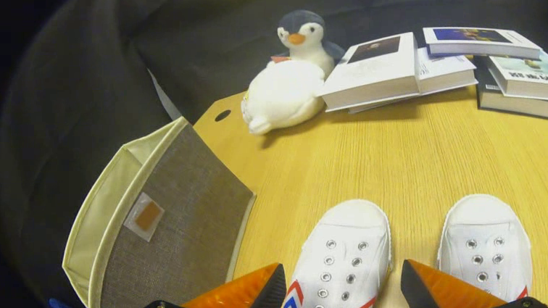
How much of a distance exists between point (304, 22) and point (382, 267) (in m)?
0.495

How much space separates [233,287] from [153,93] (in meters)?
1.098

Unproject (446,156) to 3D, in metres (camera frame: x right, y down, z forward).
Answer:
(0.216, 0.000, 0.244)

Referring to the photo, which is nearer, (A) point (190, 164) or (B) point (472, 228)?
(B) point (472, 228)

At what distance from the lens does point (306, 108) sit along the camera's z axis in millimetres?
405

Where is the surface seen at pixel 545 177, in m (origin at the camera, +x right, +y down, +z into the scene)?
(0.309, 0.022, 0.137)

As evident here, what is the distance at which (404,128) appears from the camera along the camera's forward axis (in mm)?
319

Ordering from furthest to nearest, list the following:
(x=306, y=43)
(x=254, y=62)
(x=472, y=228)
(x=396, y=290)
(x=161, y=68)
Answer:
(x=161, y=68) → (x=254, y=62) → (x=306, y=43) → (x=396, y=290) → (x=472, y=228)

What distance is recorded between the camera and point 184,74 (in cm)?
90.0

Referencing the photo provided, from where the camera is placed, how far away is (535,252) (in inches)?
3.98

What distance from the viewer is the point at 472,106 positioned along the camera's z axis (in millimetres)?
275

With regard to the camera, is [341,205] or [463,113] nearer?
[341,205]

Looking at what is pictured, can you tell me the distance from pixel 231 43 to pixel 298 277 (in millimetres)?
816

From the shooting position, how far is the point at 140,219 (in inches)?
7.42

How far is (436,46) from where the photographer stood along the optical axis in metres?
0.327

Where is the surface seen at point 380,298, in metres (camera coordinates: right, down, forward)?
(0.093, 0.162, 0.173)

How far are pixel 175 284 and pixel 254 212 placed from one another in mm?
179

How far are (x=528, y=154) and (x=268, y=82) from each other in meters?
0.438

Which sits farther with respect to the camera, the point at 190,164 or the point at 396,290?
the point at 190,164

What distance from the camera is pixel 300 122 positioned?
0.438 m

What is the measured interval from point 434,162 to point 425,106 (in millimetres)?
140

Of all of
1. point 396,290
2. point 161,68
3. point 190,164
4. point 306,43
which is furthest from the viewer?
point 161,68

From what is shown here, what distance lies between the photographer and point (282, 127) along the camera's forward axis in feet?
1.584
